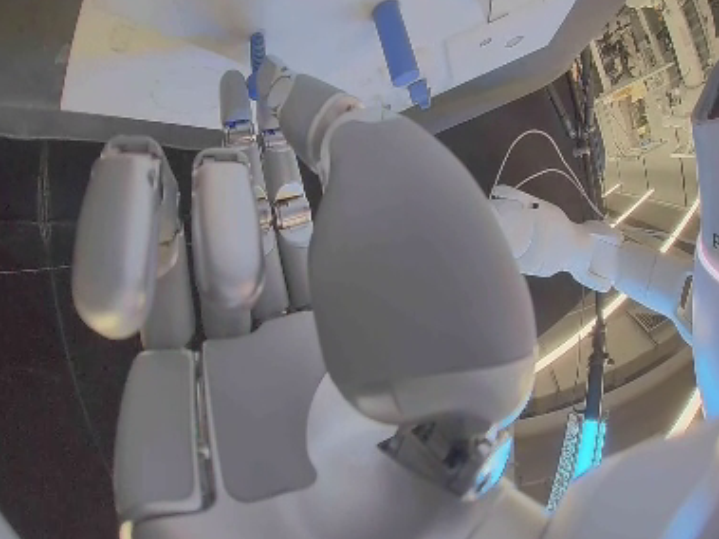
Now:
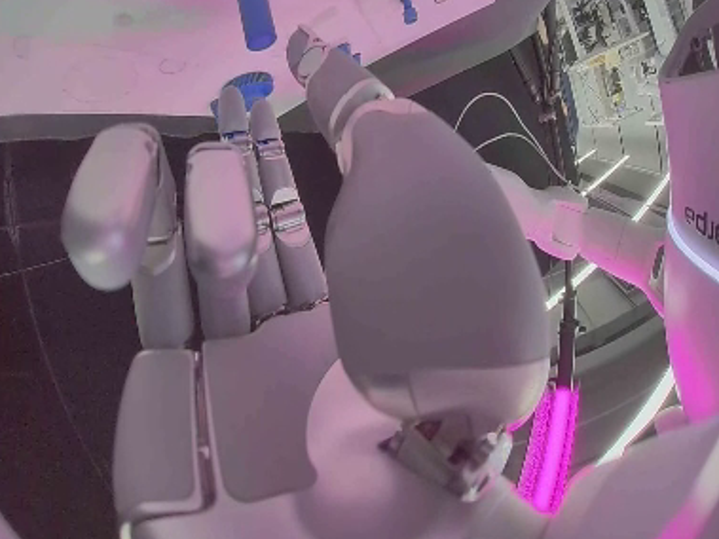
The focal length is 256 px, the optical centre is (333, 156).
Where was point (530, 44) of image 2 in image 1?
[565, 80]
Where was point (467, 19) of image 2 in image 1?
[522, 60]
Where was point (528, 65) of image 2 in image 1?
[563, 100]
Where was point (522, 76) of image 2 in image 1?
[558, 111]
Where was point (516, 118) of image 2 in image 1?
[558, 155]
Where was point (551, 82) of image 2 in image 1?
[584, 118]
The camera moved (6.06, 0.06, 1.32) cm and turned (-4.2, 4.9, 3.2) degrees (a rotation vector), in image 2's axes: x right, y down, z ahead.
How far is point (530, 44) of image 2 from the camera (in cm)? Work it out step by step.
Match in image 1: (565, 80)
Lens distortion: too large to triangulate
Estimated depth ≈ 63.2 cm
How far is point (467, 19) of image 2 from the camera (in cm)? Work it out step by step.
Match in image 1: (522, 60)
Lens distortion: too large to triangulate
Estimated depth ≈ 31.9 cm
